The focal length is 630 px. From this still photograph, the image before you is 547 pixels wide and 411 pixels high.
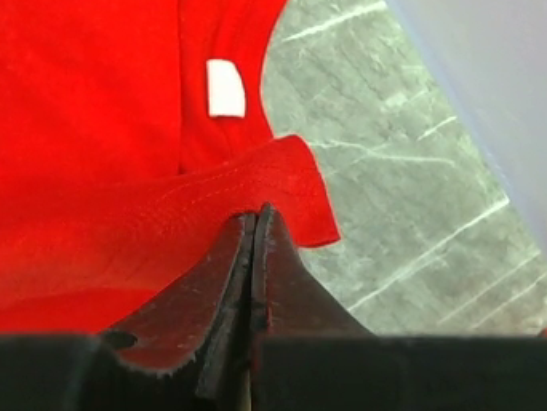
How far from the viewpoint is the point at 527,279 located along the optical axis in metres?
0.411

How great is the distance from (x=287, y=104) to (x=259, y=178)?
144 millimetres

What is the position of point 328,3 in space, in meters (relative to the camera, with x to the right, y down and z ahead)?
(0.029, -0.106, 0.323)

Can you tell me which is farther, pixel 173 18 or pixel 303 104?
pixel 303 104

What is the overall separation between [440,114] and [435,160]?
0.089 feet

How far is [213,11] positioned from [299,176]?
135 mm

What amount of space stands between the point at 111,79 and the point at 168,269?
0.120 metres

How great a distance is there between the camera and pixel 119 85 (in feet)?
0.891

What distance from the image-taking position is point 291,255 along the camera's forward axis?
0.375 feet

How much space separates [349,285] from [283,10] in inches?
5.96

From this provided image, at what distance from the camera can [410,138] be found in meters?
0.357

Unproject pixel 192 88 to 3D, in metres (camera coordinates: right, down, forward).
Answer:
(-0.037, -0.054, 0.285)

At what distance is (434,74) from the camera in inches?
14.07

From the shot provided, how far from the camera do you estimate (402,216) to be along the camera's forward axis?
1.184ft

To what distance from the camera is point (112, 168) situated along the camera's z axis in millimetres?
276

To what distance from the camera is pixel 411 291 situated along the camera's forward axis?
37.0 cm

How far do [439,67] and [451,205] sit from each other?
0.082m

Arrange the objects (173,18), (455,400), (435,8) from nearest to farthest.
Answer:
(455,400) < (173,18) < (435,8)

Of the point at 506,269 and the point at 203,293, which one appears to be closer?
the point at 203,293

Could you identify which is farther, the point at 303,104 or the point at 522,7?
the point at 303,104

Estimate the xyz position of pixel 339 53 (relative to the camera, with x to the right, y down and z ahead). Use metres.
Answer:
(0.035, -0.081, 0.330)

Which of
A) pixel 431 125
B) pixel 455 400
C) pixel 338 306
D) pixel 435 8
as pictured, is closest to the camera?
pixel 455 400

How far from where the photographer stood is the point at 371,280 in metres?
0.357
